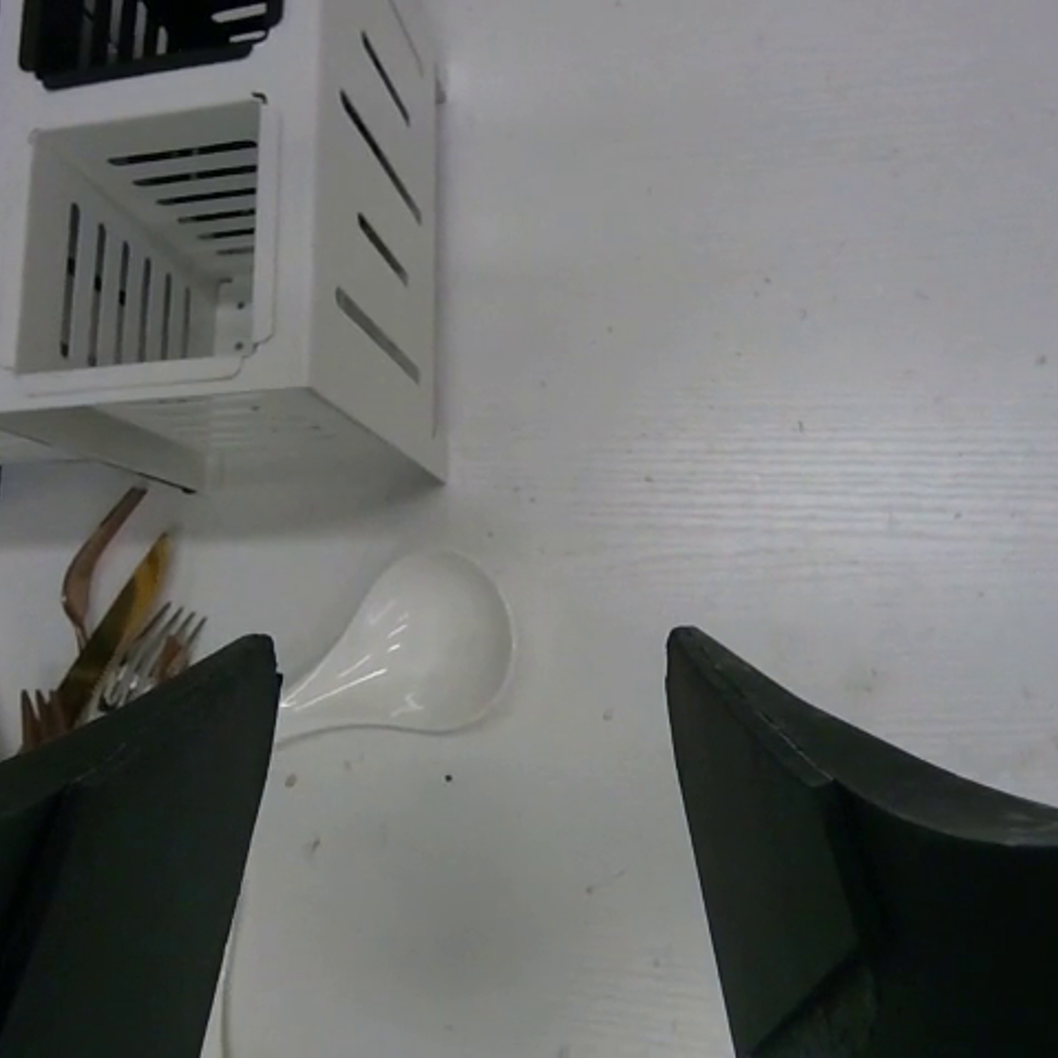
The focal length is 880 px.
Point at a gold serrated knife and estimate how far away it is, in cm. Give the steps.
Position in the image: (135, 601)
Endpoints: (62, 715), (171, 546)
Apparent size = √((171 − 62)² + (715 − 546)²) = 201 px
Real size ≈ 8.2 cm
Depth = focal length × real size ÷ apparent size = 880 × 8.2 ÷ 201 = 35.9 cm
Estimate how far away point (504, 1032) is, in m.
0.319
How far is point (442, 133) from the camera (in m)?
0.371
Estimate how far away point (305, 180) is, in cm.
23.3
